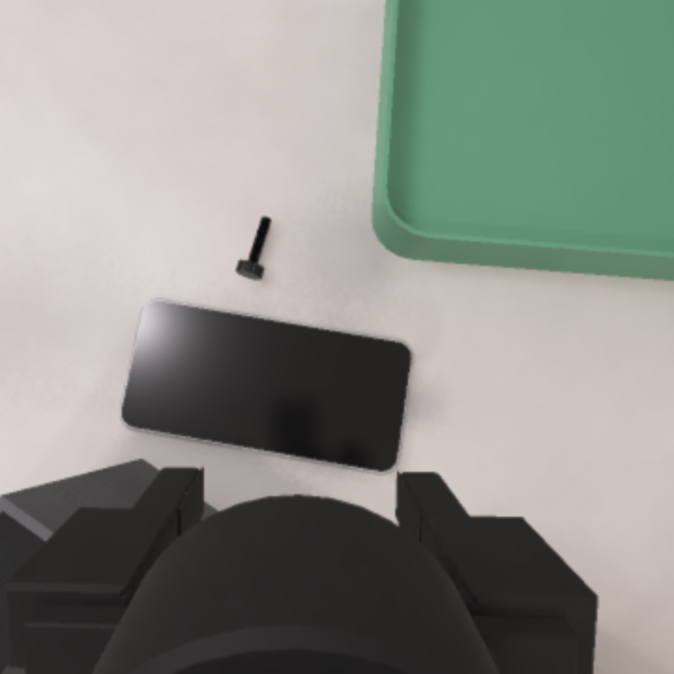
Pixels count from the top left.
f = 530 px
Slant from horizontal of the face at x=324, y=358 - 0 deg
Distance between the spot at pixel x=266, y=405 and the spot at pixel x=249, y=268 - 2.7 inches
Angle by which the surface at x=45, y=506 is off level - 90 deg
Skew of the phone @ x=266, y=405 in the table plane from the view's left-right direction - 9 deg
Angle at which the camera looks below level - 80 deg
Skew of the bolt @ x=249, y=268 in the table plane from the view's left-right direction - 74 deg
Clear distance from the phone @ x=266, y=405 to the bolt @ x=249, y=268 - 0.7 inches
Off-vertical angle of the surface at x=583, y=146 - 90 deg
